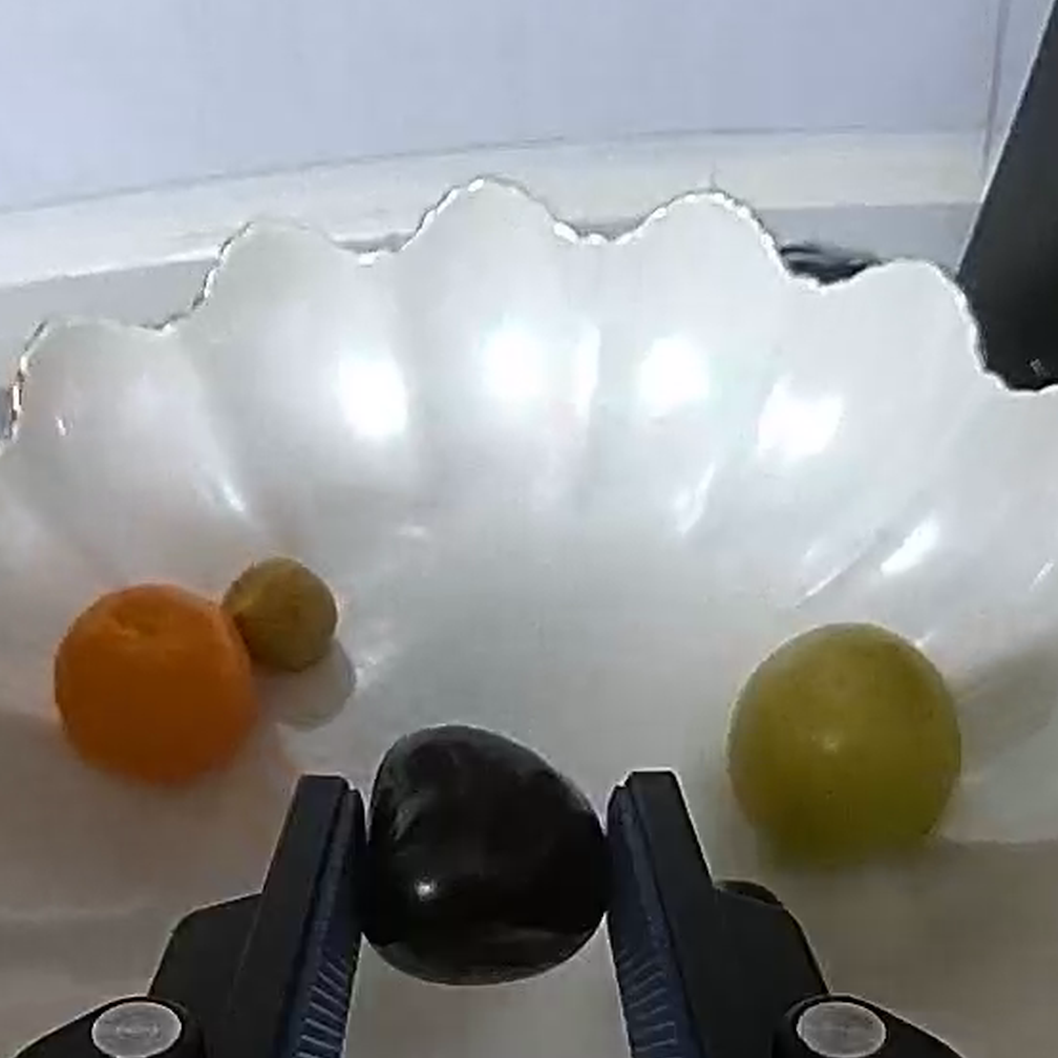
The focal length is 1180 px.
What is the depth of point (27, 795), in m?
0.235
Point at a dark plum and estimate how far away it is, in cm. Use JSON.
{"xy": [484, 852], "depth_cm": 11.0}
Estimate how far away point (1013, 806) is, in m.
0.209
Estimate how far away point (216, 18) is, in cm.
32.2
